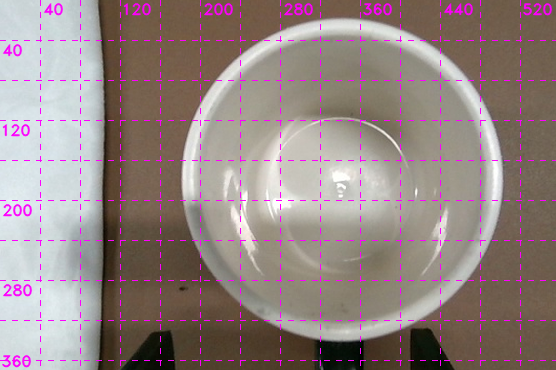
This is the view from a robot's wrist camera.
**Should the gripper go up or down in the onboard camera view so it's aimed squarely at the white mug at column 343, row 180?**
Up.

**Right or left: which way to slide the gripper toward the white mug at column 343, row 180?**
Right.

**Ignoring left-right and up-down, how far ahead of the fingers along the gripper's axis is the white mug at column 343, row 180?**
Approximately 4.6 centimeters.

